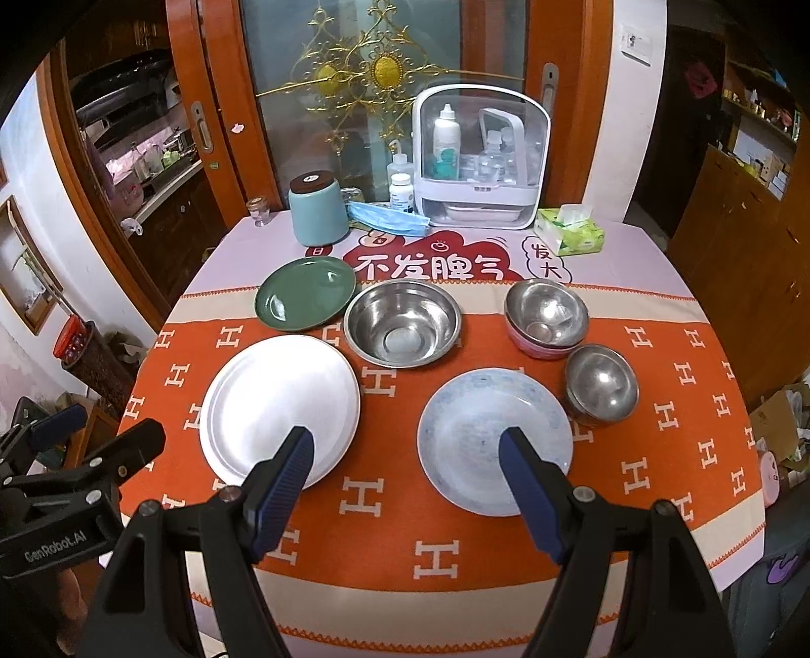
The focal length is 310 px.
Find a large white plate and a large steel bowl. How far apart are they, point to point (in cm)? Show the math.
Large white plate: at (280, 409), depth ≈ 38.2 cm
Large steel bowl: at (403, 323), depth ≈ 45.7 cm
Difference across the image ≈ 20.1 cm
Depth difference = 45.7 - 38.2 = 7.5 cm
Total distance = √(difference across the image² + depth difference²) = √(20.1² + 7.5²) = 21.5 cm
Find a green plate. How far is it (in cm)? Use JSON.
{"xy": [305, 292], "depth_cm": 51.1}
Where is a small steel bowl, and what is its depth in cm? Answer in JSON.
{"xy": [601, 386], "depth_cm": 34.2}
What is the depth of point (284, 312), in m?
0.48
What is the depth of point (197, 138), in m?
0.54
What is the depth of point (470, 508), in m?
0.28
